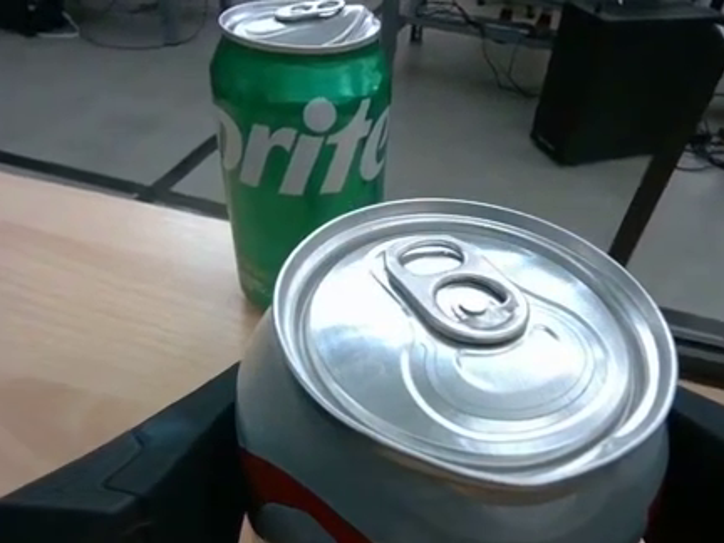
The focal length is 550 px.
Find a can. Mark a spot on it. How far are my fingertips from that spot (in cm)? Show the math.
Where the fingertips would meet: at (449, 390), depth ≈ 10.9 cm
Can: at (460, 369), depth ≈ 7.2 cm
Ahead = object depth − fingertip depth = 7.2 − 10.9 = -3.7 cm
Right of the fingertips ≈ -0.2 cm
Down from the fingertips ≈ -0.9 cm
Distance = √(ahead² + right² + down²) = √((-3.7)² + (-0.2)² + (-0.9)²) = 3.8 cm
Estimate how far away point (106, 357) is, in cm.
22.6
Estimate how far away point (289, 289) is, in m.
0.081
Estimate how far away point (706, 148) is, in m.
2.386
